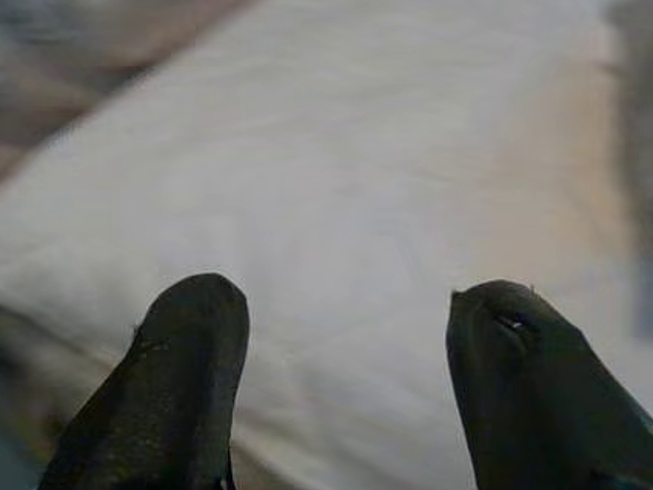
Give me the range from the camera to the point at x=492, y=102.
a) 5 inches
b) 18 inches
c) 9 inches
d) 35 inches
b) 18 inches

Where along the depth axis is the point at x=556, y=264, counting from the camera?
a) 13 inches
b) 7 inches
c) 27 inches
a) 13 inches

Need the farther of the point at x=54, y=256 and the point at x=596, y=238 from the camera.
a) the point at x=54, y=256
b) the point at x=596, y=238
a) the point at x=54, y=256

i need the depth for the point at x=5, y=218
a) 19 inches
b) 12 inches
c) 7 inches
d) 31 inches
a) 19 inches

